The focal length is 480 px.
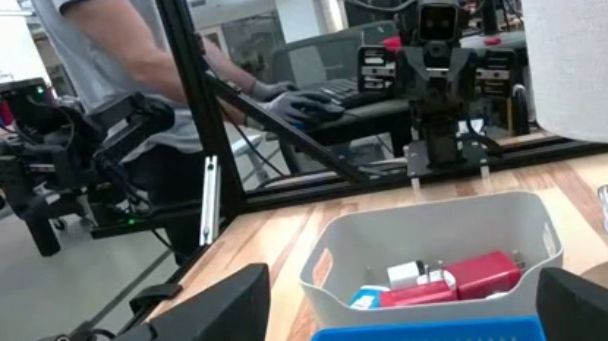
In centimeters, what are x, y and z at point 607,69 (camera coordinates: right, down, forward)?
(14.4, -4.8, 21.3)

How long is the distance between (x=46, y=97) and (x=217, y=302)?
83.4 centimetres

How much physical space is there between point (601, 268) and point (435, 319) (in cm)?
14.5

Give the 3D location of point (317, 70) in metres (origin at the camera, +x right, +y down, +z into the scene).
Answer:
(0.068, -0.448, 2.197)

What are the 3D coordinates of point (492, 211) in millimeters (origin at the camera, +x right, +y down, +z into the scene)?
(176, 38, 422)

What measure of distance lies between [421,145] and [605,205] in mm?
498

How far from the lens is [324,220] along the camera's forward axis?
713 millimetres

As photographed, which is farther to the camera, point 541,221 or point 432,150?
point 432,150

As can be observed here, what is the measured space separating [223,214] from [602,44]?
2.275ft

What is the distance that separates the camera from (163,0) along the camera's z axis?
2.450 ft

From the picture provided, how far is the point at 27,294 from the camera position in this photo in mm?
3206

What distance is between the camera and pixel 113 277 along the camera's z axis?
10.345 feet

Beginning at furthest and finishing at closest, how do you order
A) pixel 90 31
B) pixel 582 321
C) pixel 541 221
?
pixel 90 31, pixel 541 221, pixel 582 321

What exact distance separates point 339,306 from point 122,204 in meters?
0.702

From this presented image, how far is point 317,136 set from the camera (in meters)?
1.175

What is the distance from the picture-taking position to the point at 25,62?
470.3 centimetres

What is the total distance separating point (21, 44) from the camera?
4682 mm

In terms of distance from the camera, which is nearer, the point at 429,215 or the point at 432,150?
the point at 429,215

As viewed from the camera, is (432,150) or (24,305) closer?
(432,150)

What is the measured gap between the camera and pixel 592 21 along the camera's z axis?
214mm

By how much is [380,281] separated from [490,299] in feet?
0.564

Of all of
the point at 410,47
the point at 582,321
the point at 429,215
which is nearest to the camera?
the point at 582,321

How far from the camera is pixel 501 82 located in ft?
1.787
